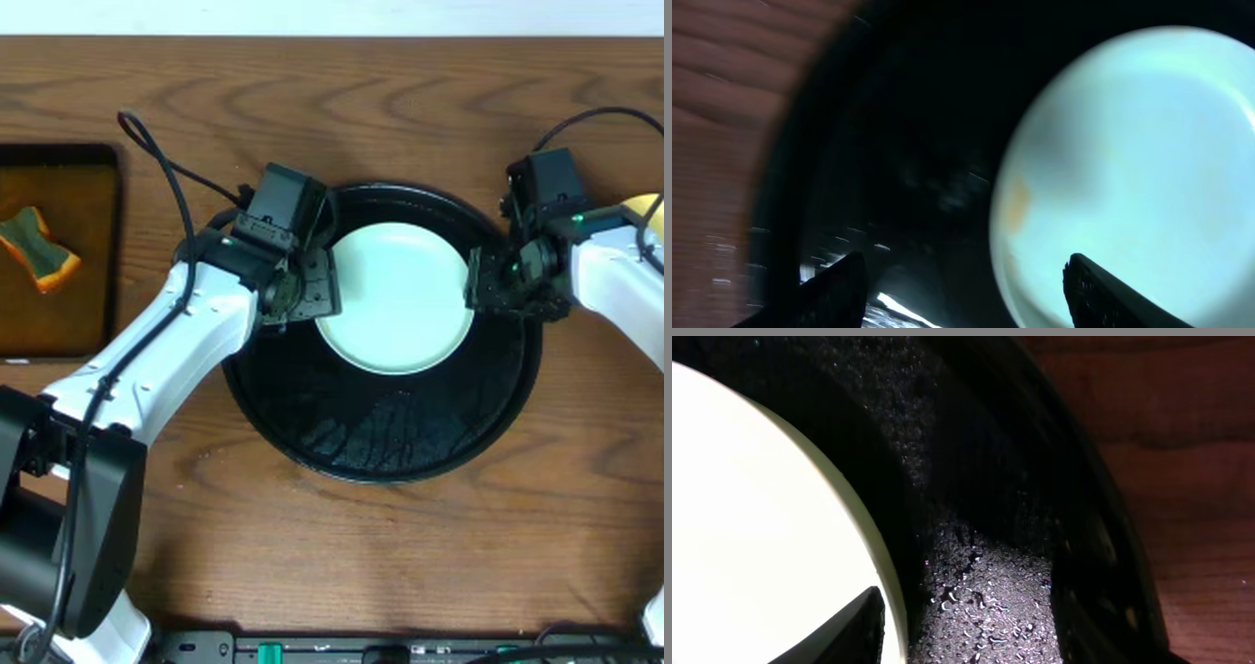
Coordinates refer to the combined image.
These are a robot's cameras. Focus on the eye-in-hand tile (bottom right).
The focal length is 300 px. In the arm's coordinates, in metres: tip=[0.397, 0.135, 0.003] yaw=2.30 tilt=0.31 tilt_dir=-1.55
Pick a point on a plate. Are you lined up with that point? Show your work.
Plate: pixel (754, 518)
Spot straight below the gripper: (968, 588)
Gap right in the image ≈ -0.088 m
Gap up in the image ≈ 0.020 m
Image right, in the arm's axes = (cos(yaw), sin(yaw)) = (cos(2.30), sin(2.30)) = (-0.666, 0.746)
Image up, in the arm's axes = (-sin(yaw), cos(yaw)) = (-0.746, -0.666)
Move = gap right × image right + gap up × image up = -0.088 × (-0.666, 0.746) + 0.020 × (-0.746, -0.666) = (0.044, -0.079) m
Goal = tip + move = (0.397, 0.135) + (0.044, -0.079) = (0.441, 0.056) m
Length of the move = √(0.044² + (-0.079)²) = 0.090 m
Lined up (within 0.02 m)? 0.090 ≥ 0.02, so no
